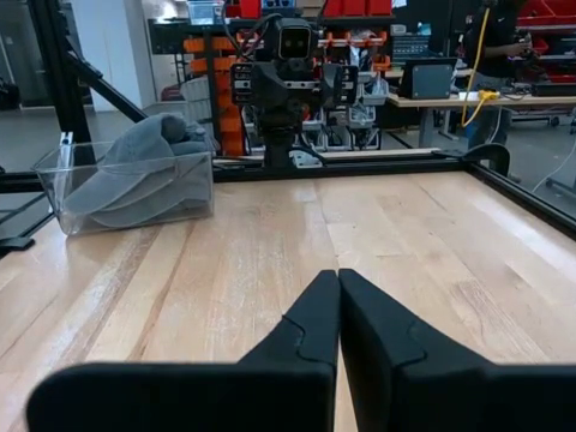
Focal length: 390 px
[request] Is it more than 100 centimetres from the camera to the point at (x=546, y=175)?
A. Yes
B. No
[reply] A. Yes
